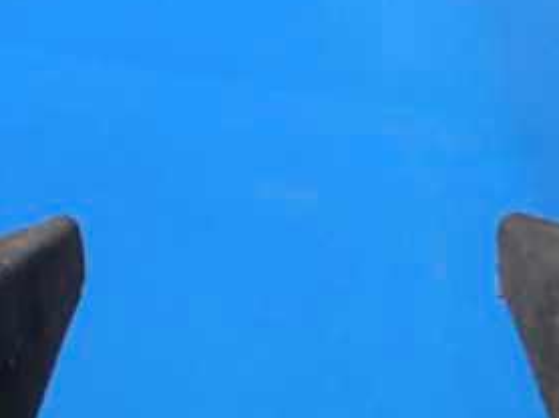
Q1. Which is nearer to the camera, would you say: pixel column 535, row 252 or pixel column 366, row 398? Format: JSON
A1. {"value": "pixel column 535, row 252"}

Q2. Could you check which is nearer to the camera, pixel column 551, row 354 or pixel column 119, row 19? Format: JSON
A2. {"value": "pixel column 551, row 354"}

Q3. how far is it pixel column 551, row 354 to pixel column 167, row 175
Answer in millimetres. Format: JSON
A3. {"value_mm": 409}

